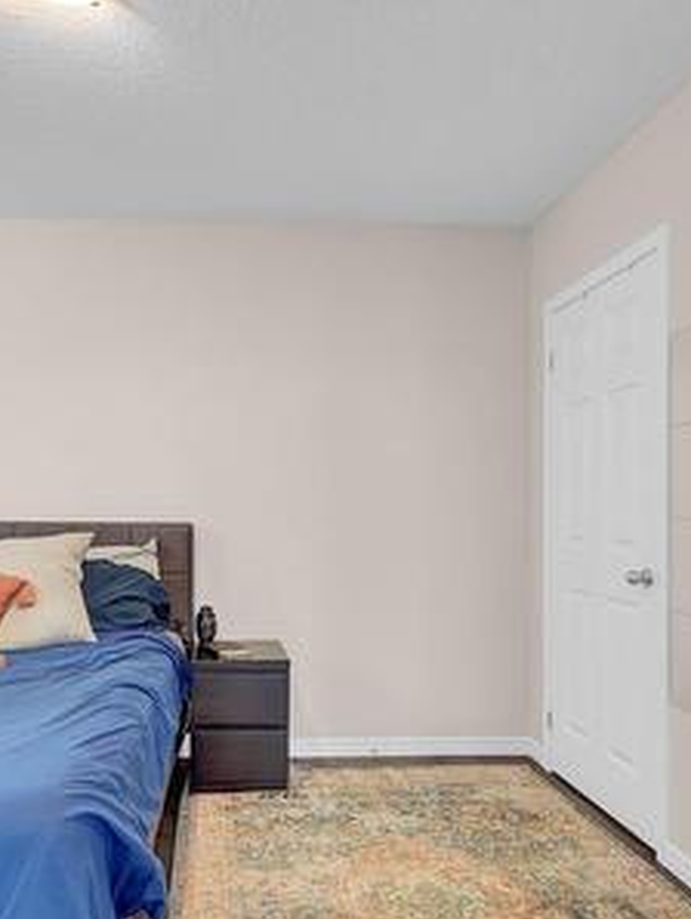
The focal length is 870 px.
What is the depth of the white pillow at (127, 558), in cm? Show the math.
Endpoints: (85, 560), (158, 554)
Actual size ≈ 33.0 cm
Size in pixels = √((158 - 85)² + (560 - 554)²) = 73 px
Distance = focal length × actual size / size in pixels = 870 × 33.0 / 73 = 393.3 cm
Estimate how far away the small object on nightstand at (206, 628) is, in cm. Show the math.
Endpoints: (206, 605), (206, 658)
Actual size ≈ 23.4 cm
Size in pixels = 658 - 605 = 53 px
Distance = focal length × actual size / size in pixels = 870 × 23.4 / 53 = 384.1 cm
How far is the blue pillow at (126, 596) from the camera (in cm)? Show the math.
Endpoints: (83, 595), (169, 596)
Actual size ≈ 35.4 cm
Size in pixels = √((169 - 83)² + (596 - 595)²) = 86 px
Distance = focal length × actual size / size in pixels = 870 × 35.4 / 86 = 358.1 cm
